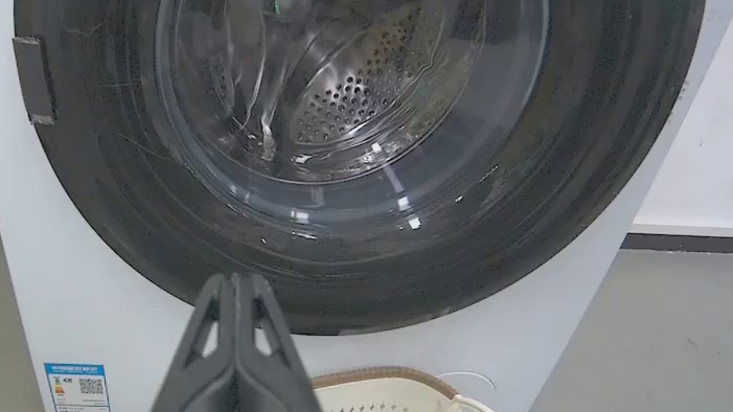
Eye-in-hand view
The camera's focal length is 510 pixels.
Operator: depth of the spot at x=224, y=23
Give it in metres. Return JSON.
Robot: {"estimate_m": 0.425}
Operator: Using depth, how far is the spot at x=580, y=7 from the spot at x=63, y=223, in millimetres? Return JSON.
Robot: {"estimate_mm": 456}
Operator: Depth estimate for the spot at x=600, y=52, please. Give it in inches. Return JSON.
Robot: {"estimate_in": 17.0}
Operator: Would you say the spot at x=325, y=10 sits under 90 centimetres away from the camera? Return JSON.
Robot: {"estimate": true}
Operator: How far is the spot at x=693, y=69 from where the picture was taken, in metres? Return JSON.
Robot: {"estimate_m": 0.490}
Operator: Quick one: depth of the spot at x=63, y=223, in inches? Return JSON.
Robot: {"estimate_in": 16.9}
